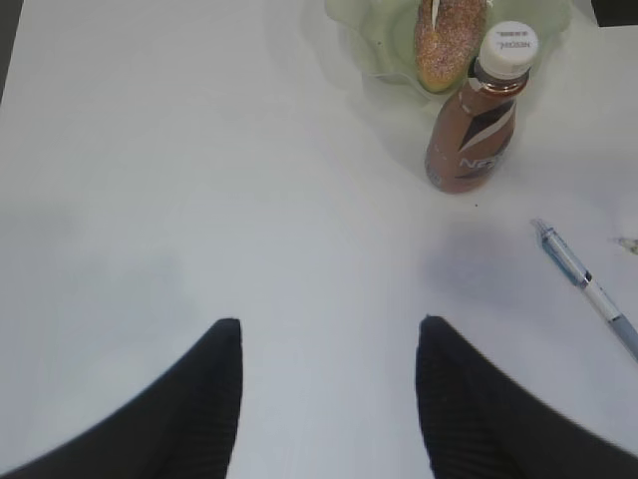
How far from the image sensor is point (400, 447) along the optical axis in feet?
1.188

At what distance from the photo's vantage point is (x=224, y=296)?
411 millimetres

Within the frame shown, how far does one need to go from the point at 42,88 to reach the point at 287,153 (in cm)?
26.3

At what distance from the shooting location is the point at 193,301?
41.0 centimetres

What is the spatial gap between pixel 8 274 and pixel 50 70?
0.217 meters

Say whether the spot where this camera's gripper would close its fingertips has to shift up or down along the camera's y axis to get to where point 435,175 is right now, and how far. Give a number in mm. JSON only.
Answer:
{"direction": "up", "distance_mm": 73}

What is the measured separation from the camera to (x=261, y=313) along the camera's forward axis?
15.87 inches

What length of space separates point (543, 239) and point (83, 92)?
1.494 feet

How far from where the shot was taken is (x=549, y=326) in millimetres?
388

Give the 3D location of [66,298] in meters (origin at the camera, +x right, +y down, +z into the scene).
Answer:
(-0.214, 0.063, 0.417)

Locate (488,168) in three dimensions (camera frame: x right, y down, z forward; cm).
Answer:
(13.2, -4.3, 38.5)

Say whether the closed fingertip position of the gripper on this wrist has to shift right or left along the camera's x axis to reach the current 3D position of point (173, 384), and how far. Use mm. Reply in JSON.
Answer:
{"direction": "left", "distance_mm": 28}

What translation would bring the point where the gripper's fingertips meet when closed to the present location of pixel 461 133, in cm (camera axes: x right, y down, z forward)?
(9.9, -9.7, 23.3)

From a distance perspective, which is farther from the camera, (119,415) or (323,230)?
(323,230)

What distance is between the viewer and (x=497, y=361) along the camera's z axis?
0.381 metres

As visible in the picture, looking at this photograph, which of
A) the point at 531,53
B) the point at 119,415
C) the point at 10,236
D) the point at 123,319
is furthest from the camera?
the point at 10,236

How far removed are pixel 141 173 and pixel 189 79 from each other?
11.0 centimetres

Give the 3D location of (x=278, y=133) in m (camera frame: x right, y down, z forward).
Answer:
(-0.039, -0.086, 0.466)

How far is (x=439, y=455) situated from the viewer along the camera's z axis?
103 mm

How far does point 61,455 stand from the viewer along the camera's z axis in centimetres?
6.6

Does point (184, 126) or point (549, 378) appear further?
point (184, 126)

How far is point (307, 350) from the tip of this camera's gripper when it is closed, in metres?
0.279

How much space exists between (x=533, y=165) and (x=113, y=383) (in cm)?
39.9

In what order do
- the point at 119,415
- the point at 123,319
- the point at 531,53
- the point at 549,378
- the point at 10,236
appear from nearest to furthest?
the point at 119,415 < the point at 531,53 < the point at 549,378 < the point at 123,319 < the point at 10,236

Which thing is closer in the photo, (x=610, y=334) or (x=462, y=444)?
(x=462, y=444)

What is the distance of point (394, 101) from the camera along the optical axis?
0.472 meters

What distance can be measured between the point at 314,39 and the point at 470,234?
0.253 m
